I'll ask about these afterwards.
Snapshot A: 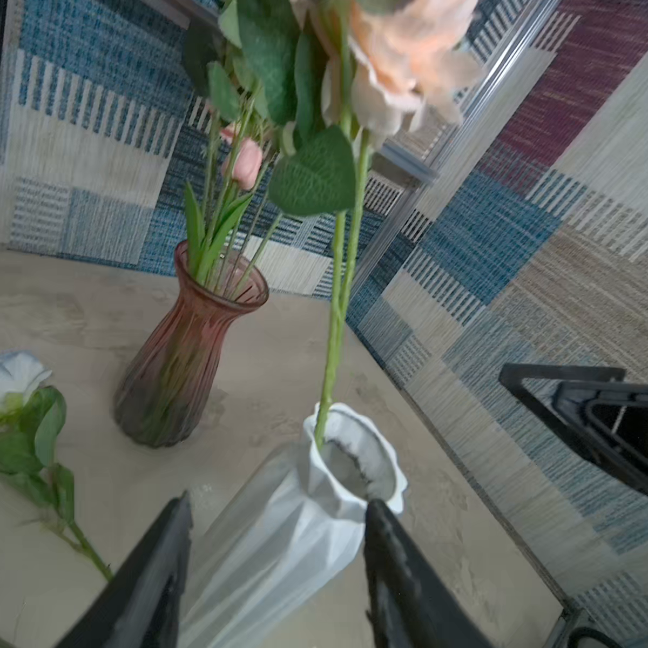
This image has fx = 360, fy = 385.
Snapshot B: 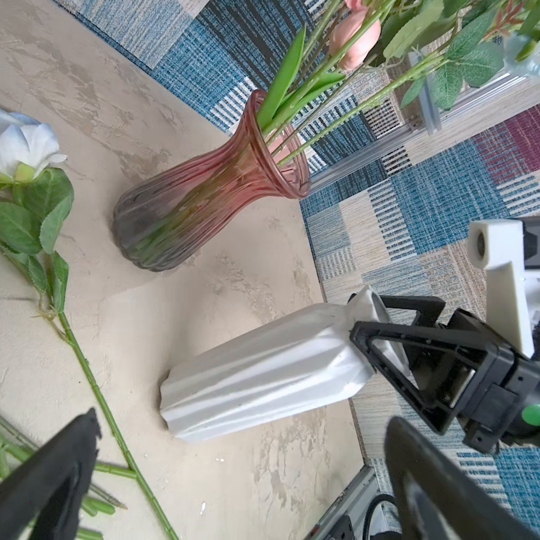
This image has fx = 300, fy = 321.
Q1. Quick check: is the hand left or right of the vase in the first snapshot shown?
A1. Right.

